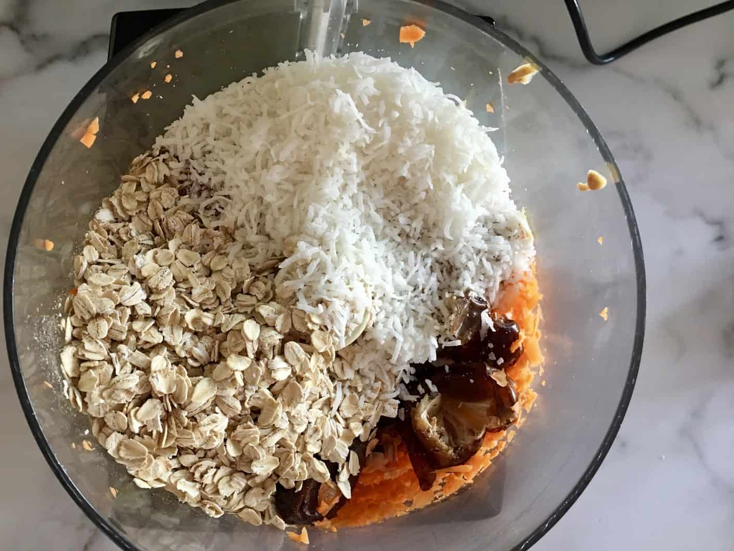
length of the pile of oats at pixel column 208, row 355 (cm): 14.3
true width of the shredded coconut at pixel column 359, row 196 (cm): 13.7
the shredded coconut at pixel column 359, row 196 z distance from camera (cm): 38.8
